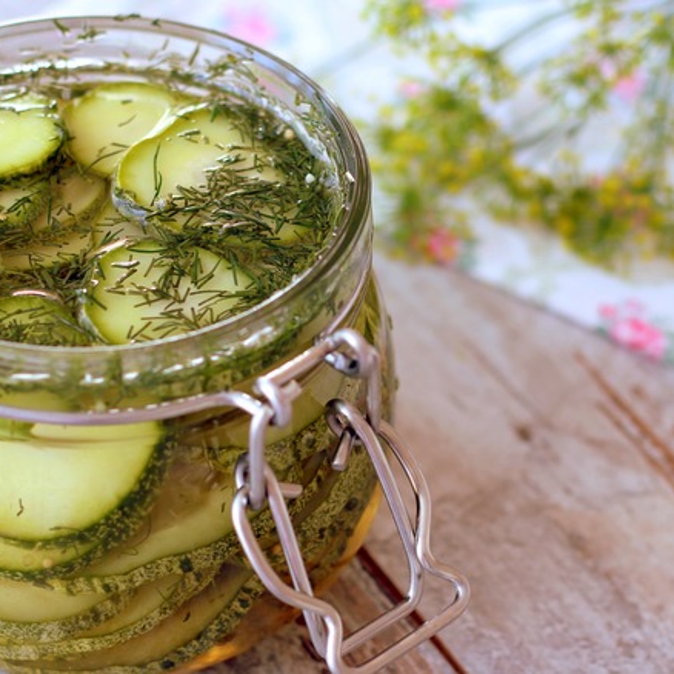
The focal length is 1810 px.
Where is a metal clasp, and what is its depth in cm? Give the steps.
Pixel: (380, 459)
Edges: (306, 351), (380, 665)
Span in pixels = sqrt((380 - 306)^2 + (665 - 351)^2) = 323 px
Physical span ≈ 5.3 cm
Depth = focal length * physical span / span in pixels = 1810 * 5.3 / 323 = 29.7 cm
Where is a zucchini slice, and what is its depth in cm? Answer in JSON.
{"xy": [91, 637], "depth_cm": 30.4}
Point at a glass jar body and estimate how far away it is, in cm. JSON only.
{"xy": [91, 567], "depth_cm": 29.3}
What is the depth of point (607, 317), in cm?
43.8
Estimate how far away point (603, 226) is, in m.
0.455
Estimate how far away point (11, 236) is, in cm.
31.2
